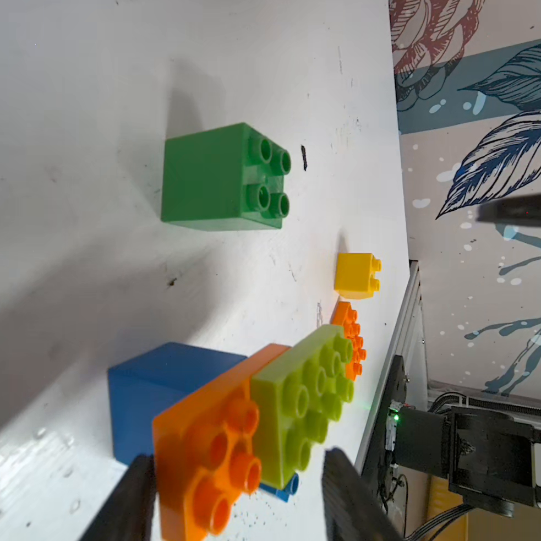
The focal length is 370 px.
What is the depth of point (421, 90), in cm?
56.0
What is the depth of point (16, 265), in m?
0.102
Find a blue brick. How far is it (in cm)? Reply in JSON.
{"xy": [162, 375], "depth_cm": 12.5}
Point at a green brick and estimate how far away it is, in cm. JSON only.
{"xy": [228, 166], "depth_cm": 13.1}
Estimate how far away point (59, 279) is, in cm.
11.2
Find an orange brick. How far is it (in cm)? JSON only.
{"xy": [206, 462], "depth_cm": 9.3}
